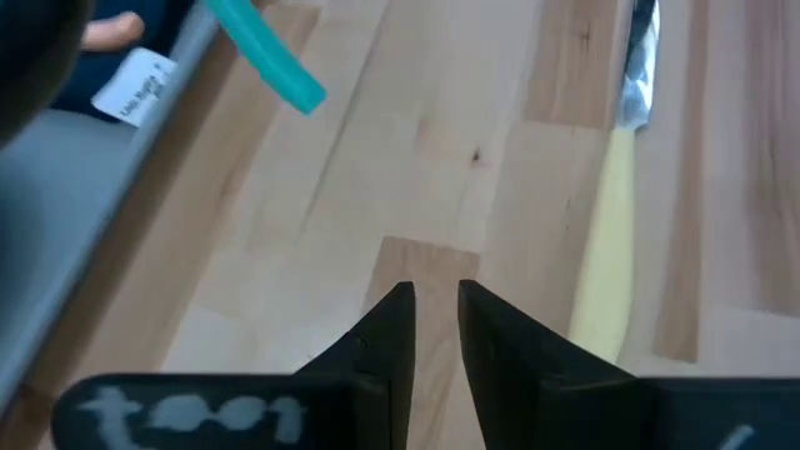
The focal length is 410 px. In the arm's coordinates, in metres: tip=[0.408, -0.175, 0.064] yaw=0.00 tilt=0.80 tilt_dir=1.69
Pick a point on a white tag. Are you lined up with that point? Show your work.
White tag: pixel (129, 94)
Where the gripper would land if it went straight down: (448, 343)
Offset right in the image ≈ -0.184 m
Offset up in the image ≈ 0.149 m
Image right, in the arm's axes = (cos(yaw), sin(yaw)) = (cos(0.00), sin(0.00)) = (1.000, 0.000)
Image up, in the arm's axes = (-sin(yaw), cos(yaw)) = (0.000, 1.000)
Move = offset right × image right + offset up × image up = -0.184 × (1.000, 0.000) + 0.149 × (0.000, 1.000) = (-0.184, 0.149) m
New position = tip + move = (0.408, -0.175) + (-0.184, 0.149) = (0.224, -0.026) m
Length of the move = √((-0.184)² + 0.149²) = 0.237 m
Lined up (within 0.02 m)? 0.237 ≥ 0.02, so no
